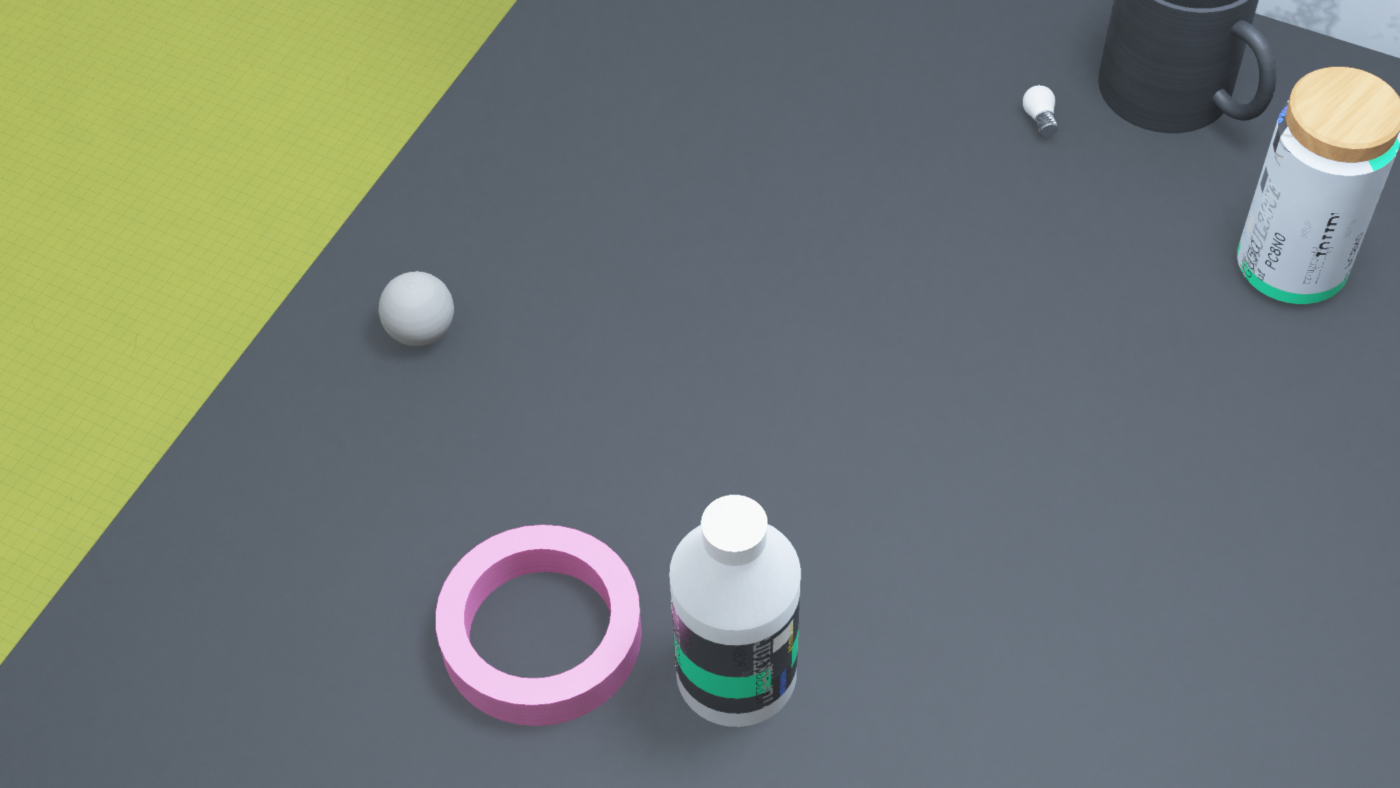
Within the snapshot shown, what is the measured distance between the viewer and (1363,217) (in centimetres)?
109.7

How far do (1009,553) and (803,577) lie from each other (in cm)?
11.1

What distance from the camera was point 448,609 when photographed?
3.367 ft

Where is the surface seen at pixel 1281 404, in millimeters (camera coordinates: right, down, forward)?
(326, 6, 1118)

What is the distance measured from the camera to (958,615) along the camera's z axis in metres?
1.045

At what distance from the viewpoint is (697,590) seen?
3.041ft

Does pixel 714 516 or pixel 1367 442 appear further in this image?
pixel 1367 442

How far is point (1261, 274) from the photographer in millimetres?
1147

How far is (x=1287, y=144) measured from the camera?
107.2 cm

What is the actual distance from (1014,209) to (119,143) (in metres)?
1.289

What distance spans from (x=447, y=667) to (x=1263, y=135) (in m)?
0.604

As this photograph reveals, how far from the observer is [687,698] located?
1.013 metres

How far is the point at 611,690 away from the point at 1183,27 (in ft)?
1.683

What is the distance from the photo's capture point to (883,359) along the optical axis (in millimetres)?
1142

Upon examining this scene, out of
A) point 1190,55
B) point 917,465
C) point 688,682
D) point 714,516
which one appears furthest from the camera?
point 1190,55

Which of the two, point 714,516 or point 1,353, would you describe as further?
point 1,353

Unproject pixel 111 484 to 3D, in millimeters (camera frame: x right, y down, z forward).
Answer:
(-568, 87, 1923)
